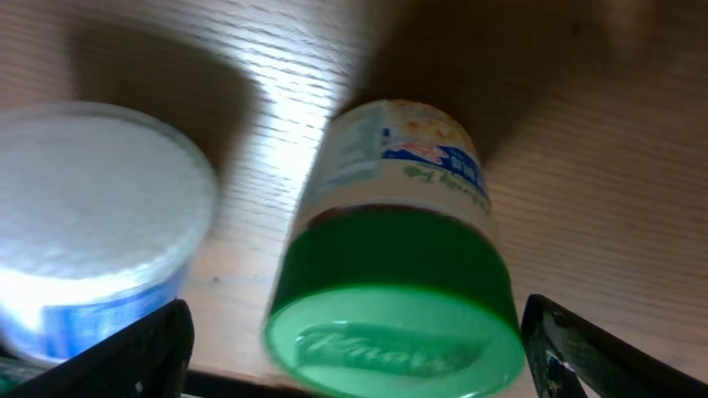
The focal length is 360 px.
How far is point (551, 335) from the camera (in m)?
0.076
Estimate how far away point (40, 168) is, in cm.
11.6
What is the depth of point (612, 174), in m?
0.144
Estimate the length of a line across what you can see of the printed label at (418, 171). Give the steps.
Physical size ~ 5.4 cm
Opposite edges: (313, 168), (480, 173)
Size in pixels = sqrt((480 - 313)**2 + (173 - 168)**2) = 167 px
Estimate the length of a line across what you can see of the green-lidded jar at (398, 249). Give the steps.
Physical size ~ 5.5 cm
Opposite edges: (287, 249), (497, 249)
Size in pixels = 497 - 287 = 210 px
